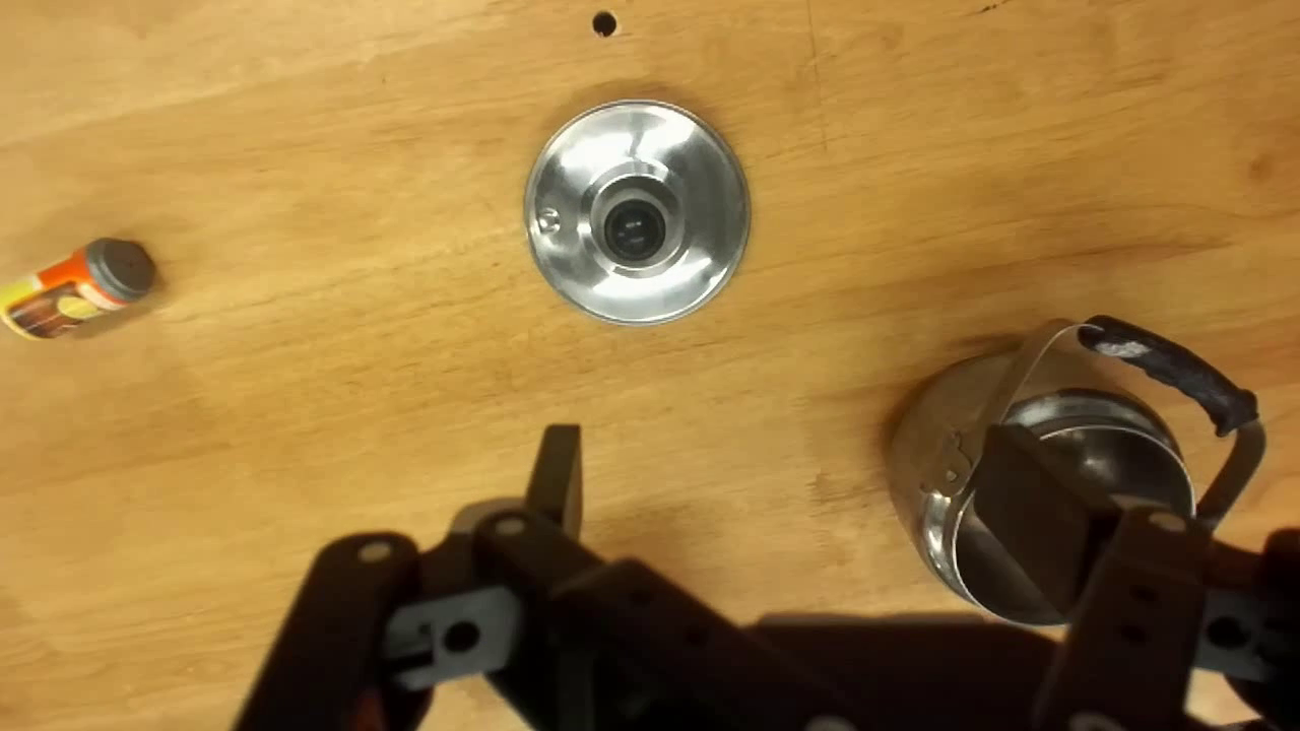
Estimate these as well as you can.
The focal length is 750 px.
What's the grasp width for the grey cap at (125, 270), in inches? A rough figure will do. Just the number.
1
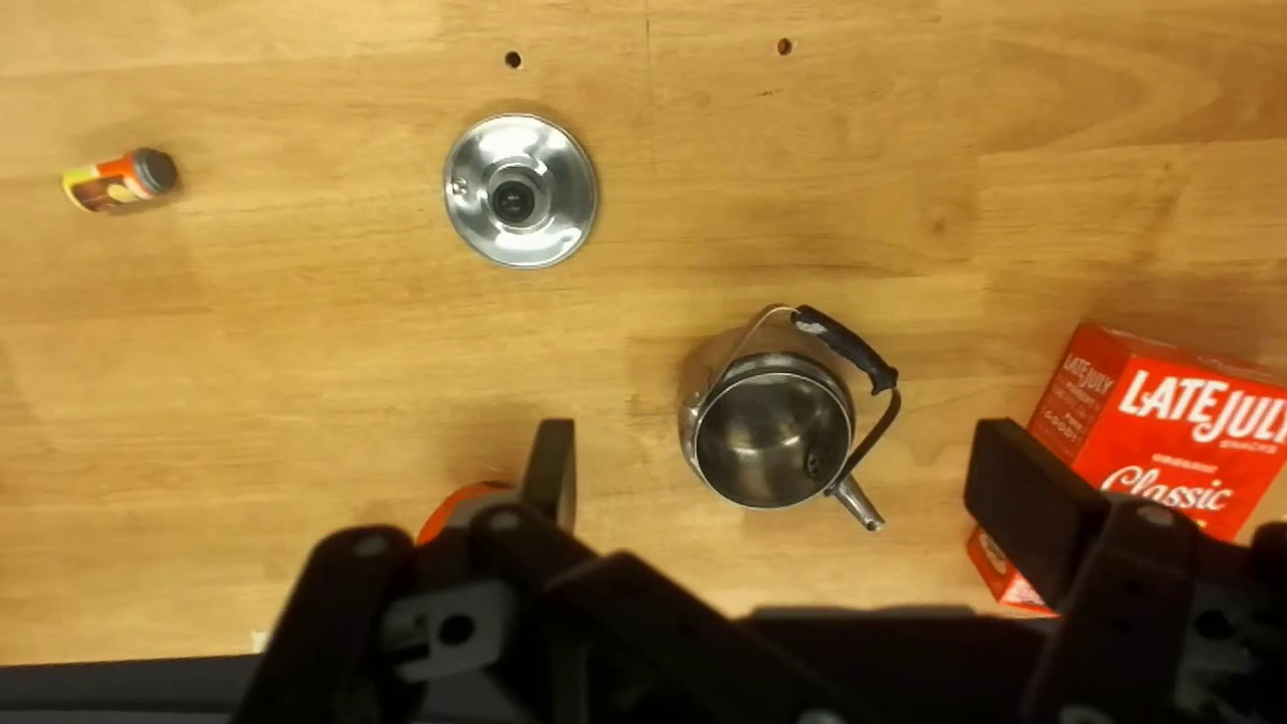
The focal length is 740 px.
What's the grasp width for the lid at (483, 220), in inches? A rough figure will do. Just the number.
4
